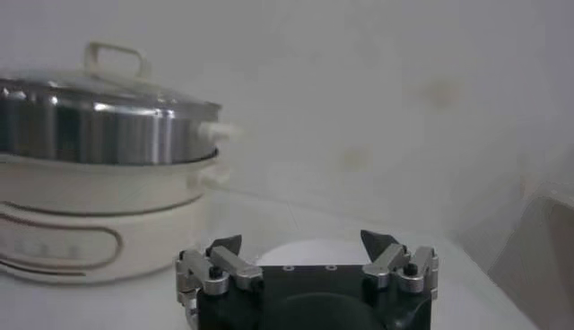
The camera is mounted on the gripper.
What is the distance between the camera and the point at [18, 40]? Give it in meters. Digits only. Answer: 0.760
Estimate how far from the lens the point at [150, 70] is. Give it in meters. Digits only. Answer: 0.743
How much more distant from the viewpoint is the point at [100, 39] than the point at [95, 160]? Give it in meters. Digits only. Answer: 0.441
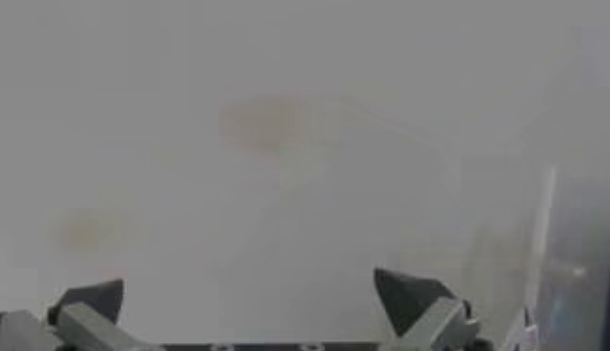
What is the distance between the camera and the point at [410, 38]? Give it in meters. Digits only. Answer: 0.746
Estimate how far from the lens the point at [386, 51] is. Give it in meters. Digits only. Answer: 0.740
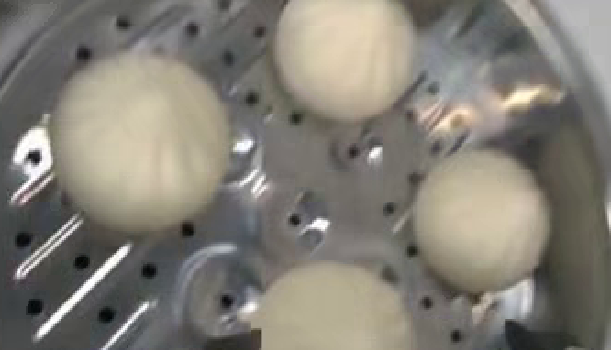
What is the distance between the camera and the point at [140, 240]? Give it in meters. Digits only. Answer: 0.273
Estimate how far from the lens the point at [463, 33] is. Give it in meters. Digits only. Answer: 0.326
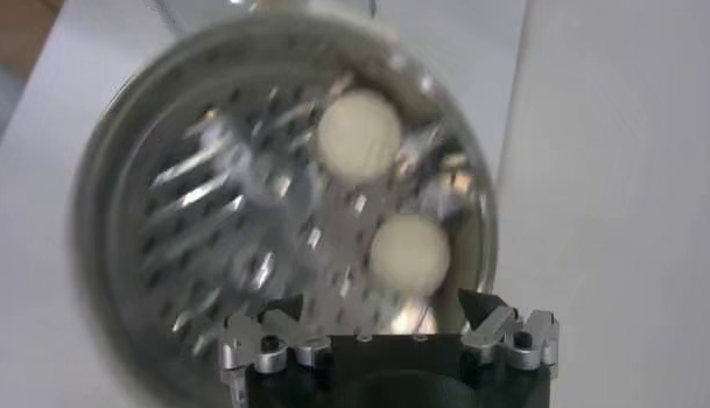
What is the distance between the camera and the point at [647, 34]? Give it in meters. Digits only. Answer: 0.493
Estimate how far from the lens the point at [674, 173] is. Give it in meters. Digits only. Answer: 0.483
